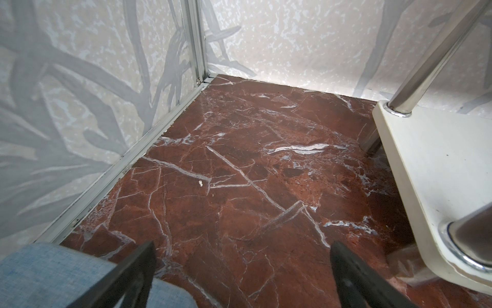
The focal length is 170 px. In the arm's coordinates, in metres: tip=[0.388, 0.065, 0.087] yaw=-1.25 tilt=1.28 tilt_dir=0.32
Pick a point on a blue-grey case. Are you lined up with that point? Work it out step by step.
Blue-grey case: at (53, 272)
Where the gripper would land, going straight down: (242, 287)
Offset right in the picture ≈ -0.133 m
Offset up in the picture ≈ 0.002 m
Picture right, in the arm's axes = (cos(yaw), sin(yaw)) = (cos(-1.25), sin(-1.25)) = (0.315, -0.949)
Picture up, in the arm's axes = (-sin(yaw), cos(yaw)) = (0.949, 0.315)
Move = offset right * picture right + offset up * picture up = -0.133 * (0.315, -0.949) + 0.002 * (0.949, 0.315) = (-0.040, 0.127) m
New position = tip + move = (0.388, 0.065) + (-0.040, 0.127) = (0.348, 0.192) m
Distance to move = sqrt((-0.040)^2 + 0.127^2) = 0.133 m
Lined up (within 0.02 m)? 0.133 >= 0.02, so no
